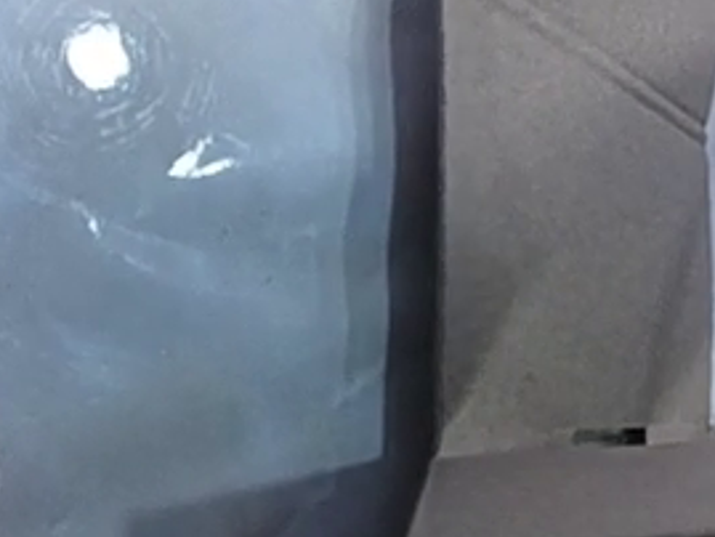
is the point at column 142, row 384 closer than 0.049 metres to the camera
no

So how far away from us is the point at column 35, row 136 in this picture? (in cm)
In camera coordinates, the point at column 35, row 136 has a depth of 9.2 centimetres.

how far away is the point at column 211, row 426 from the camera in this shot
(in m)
Along the camera's viewing axis, the point at column 211, row 426 is 0.104 metres out.

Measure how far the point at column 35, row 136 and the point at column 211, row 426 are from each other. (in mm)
Taking depth into account, the point at column 35, row 136 and the point at column 211, row 426 are 37 millimetres apart.

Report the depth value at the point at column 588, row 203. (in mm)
From the lens, the point at column 588, row 203 is about 155 millimetres away.

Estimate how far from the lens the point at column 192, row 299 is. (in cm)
In camera coordinates, the point at column 192, row 299 has a depth of 10.4 centimetres.

